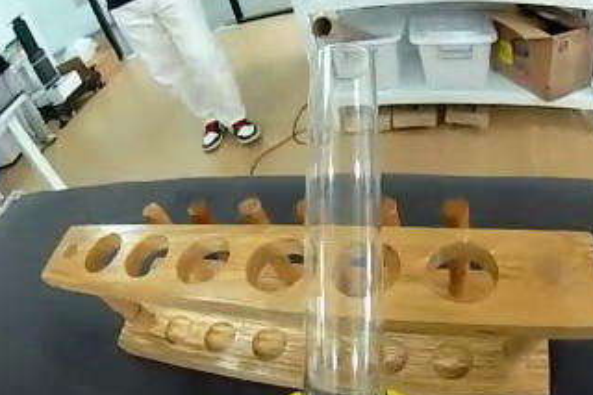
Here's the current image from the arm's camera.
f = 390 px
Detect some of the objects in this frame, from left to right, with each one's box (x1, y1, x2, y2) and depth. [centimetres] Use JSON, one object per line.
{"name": "white plastic storage bin", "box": [343, 9, 406, 89], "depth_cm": 132.3}
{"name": "white plastic storage bin", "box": [410, 11, 497, 89], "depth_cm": 119.8}

